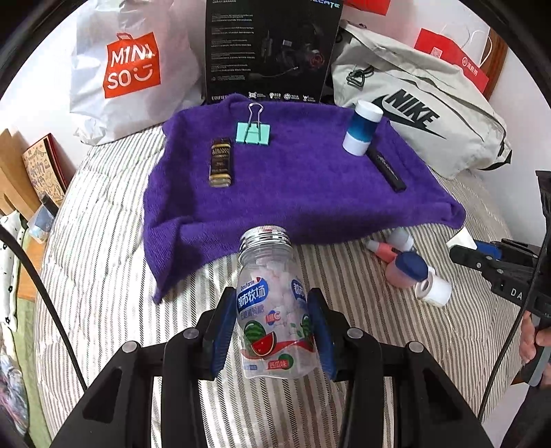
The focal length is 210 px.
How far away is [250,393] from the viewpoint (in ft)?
0.397

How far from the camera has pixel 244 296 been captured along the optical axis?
9.8 cm

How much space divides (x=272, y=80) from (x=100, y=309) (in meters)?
0.393

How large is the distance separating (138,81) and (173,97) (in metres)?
0.073

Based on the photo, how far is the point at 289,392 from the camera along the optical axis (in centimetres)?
12.3

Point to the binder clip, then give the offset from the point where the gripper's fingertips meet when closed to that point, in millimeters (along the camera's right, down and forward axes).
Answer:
(253, 133), offset (-23, -165, 108)

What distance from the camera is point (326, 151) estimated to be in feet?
0.836

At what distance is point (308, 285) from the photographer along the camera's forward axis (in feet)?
0.552

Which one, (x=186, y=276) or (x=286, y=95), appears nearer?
(x=186, y=276)

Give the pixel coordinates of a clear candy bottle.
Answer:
[274,310]

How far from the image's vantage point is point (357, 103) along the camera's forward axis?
208 millimetres

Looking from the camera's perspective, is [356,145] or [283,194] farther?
[356,145]

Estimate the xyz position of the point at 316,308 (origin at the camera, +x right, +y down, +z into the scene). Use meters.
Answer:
(0.021, 0.033, 0.094)

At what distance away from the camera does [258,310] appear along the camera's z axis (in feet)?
0.294

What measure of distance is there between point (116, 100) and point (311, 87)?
0.317 metres

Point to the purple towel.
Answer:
[293, 186]

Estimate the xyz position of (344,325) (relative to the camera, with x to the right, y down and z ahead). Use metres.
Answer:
(0.031, 0.037, 0.080)

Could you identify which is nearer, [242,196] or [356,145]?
[242,196]

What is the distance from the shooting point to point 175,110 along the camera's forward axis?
0.858 feet

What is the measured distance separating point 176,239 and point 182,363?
0.312 ft
